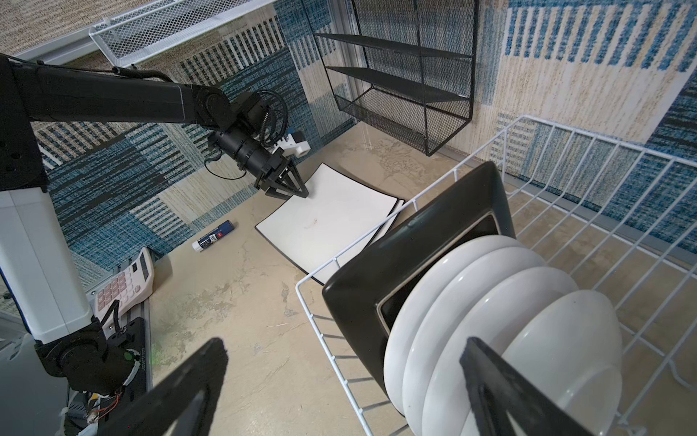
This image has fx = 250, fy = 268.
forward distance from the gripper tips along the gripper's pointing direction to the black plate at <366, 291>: 90 mm
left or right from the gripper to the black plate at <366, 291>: right
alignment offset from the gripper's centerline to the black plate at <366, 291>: 20 mm to the right, 54 mm down
